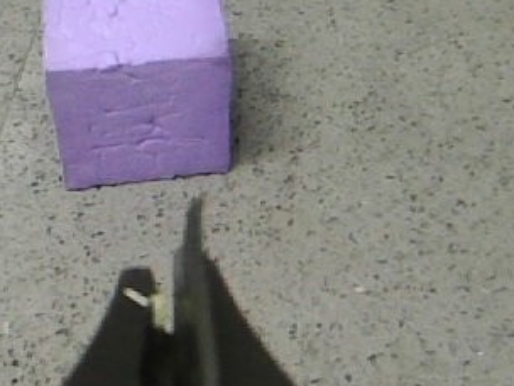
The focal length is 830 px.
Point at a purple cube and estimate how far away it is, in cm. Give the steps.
Pixel: (136, 36)
Endpoints: (45, 71), (229, 57)
Size in the image = √((229 - 45)² + (71 - 57)²) = 185 px
Real size ≈ 5.6 cm
Depth = focal length · real size / size in the image = 830 · 5.6 / 185 = 25.1 cm
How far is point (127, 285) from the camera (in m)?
0.105
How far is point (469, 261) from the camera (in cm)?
26.7
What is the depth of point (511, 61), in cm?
32.6
